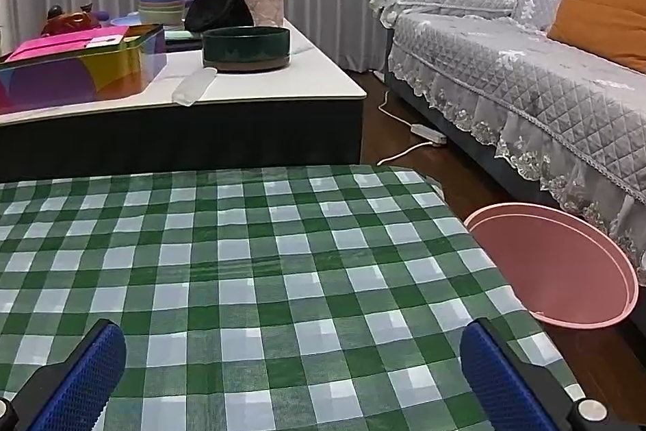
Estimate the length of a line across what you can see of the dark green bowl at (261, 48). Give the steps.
Actual size ≈ 13.7 cm
Opposite edges: (202, 49), (289, 49)
Size in pixels = 289 - 202 = 87 px
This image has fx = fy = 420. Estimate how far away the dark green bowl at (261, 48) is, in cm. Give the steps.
Depth = focal length × actual size / size in pixels = 420 × 13.7 / 87 = 66.1 cm
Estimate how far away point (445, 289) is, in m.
0.36
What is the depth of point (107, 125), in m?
0.50
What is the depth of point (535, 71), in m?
0.86
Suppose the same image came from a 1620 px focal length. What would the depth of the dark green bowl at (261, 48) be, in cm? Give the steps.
Depth = focal length × actual size / size in pixels = 1620 × 13.7 / 87 = 255.1 cm
